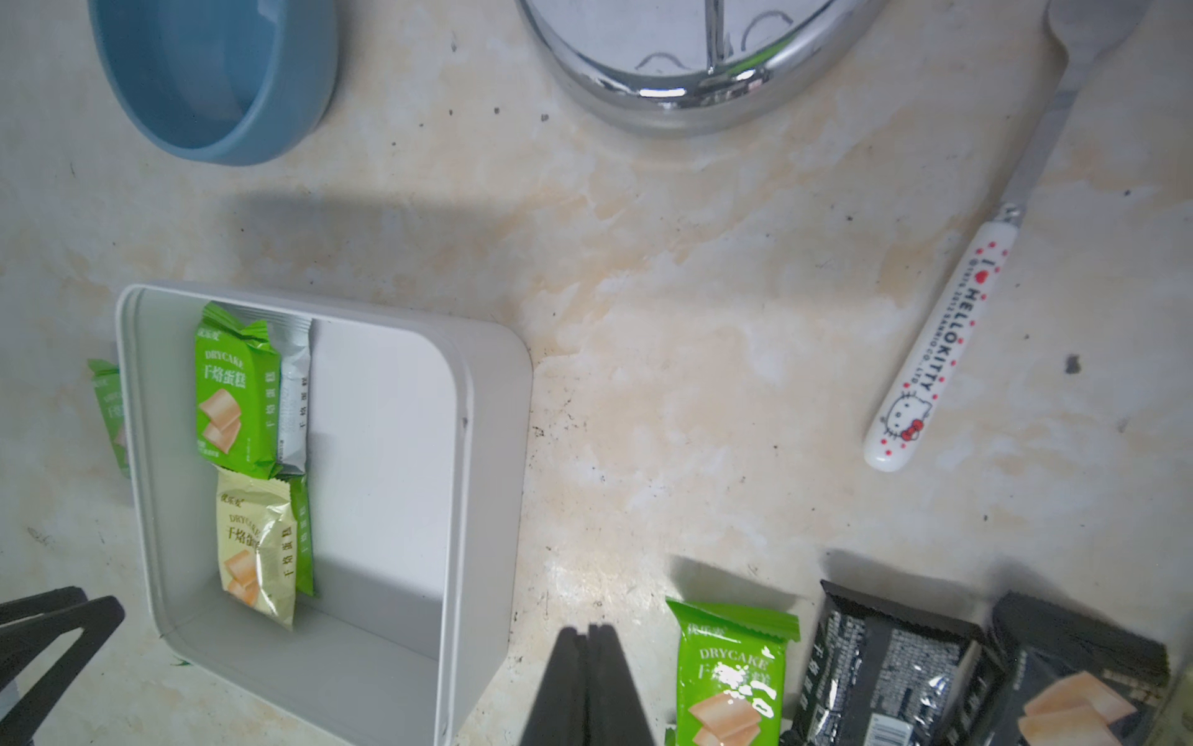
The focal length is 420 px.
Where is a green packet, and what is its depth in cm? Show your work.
Location: (731, 638)
Endpoints: (678, 672), (785, 672)
Size in the image = 785 - 678 = 107 px
True size ≈ 4.3 cm
Depth = focal length · true size / size in the image = 420 · 4.3 / 107 = 16.9 cm
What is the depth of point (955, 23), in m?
0.13
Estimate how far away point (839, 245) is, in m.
0.15
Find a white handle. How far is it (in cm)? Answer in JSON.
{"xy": [909, 408], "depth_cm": 14.4}
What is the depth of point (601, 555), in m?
0.20
